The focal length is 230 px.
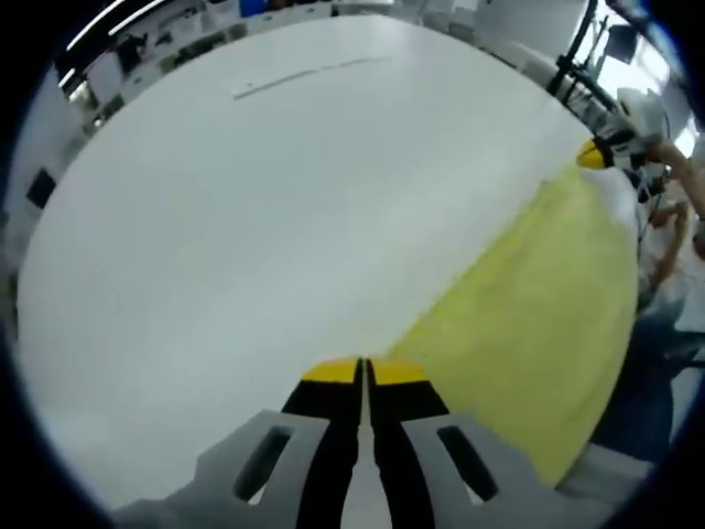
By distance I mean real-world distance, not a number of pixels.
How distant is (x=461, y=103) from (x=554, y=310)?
281 millimetres

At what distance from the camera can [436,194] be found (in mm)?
178

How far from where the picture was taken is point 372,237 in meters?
0.16

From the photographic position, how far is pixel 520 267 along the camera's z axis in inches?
5.84

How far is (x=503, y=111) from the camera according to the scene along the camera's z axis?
25.8cm

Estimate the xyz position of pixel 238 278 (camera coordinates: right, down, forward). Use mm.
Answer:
(-84, 13, 143)

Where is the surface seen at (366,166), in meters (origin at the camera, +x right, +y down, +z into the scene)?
(0.003, -0.077, 0.185)

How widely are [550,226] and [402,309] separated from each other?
0.553 feet

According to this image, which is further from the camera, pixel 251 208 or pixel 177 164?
pixel 177 164

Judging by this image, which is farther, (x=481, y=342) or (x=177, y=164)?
(x=177, y=164)

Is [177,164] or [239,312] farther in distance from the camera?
[177,164]

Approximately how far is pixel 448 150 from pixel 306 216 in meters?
0.15

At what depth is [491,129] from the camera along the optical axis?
229 mm

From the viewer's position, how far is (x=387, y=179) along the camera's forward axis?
0.18m

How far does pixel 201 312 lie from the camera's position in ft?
0.43

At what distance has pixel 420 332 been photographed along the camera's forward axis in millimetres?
134

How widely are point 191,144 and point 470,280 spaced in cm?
32.3

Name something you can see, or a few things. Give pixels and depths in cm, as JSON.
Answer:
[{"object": "white table", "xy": [242, 254], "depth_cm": 15.0}, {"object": "yellow garment", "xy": [540, 320], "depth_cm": 13.2}]
